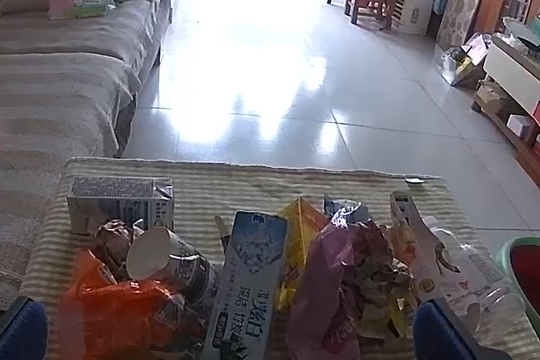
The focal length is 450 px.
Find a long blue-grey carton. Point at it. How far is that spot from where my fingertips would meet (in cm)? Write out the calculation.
Where the fingertips would meet: at (230, 296), depth ~ 13.1 cm
Long blue-grey carton: at (244, 300), depth ~ 35.4 cm
Ahead = object depth - fingertip depth = 35.4 - 13.1 = 22.3 cm
Right of the fingertips ~ 1.0 cm
Down from the fingertips ~ 6.3 cm
Total distance = sqrt(ahead**2 + right**2 + down**2) = sqrt(22.3**2 + 1.0**2 + 6.3**2) = 23.2 cm
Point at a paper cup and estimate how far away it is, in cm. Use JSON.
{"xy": [160, 258], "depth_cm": 36.8}
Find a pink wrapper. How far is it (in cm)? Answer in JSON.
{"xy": [331, 313], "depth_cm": 34.1}
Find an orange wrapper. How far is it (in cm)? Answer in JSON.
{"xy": [112, 324], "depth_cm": 33.5}
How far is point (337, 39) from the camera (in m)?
2.652
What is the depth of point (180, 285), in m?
0.368
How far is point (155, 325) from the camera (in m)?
0.330
